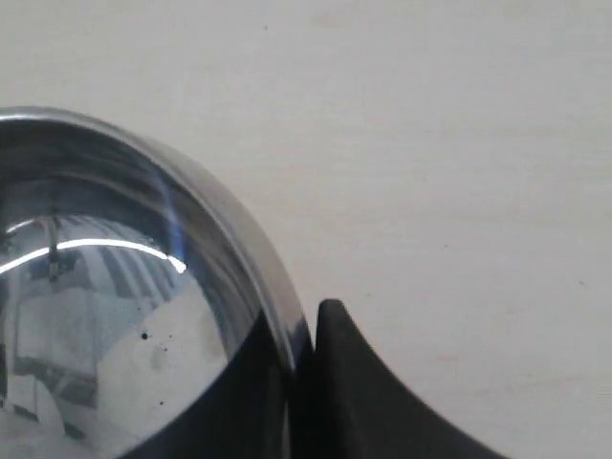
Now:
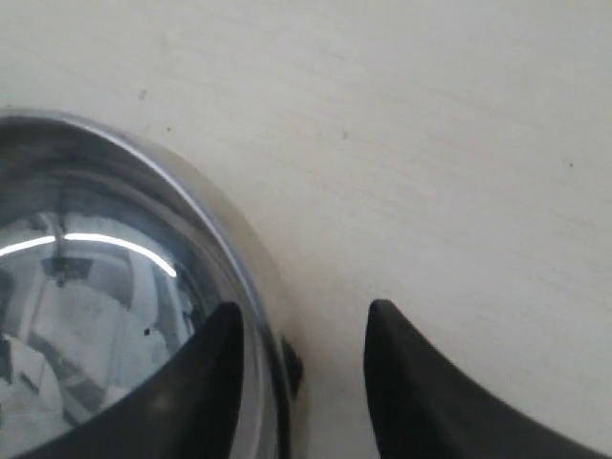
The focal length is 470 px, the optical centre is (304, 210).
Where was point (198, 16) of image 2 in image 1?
out of view
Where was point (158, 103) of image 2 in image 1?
out of view
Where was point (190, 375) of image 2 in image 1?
on the gripper
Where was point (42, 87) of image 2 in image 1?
out of view
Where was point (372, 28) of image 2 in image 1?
out of view
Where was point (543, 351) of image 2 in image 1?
out of view
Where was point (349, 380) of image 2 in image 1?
out of view
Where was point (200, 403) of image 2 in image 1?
on the gripper
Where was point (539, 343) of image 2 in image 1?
out of view
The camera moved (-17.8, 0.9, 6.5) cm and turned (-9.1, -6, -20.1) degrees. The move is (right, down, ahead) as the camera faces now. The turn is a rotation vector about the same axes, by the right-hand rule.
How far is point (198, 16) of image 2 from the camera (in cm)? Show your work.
In image 1: out of view, so can't triangulate
Depth ≈ 17.0 cm
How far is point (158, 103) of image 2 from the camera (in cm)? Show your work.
In image 1: out of view, so can't triangulate
Depth ≈ 17.4 cm
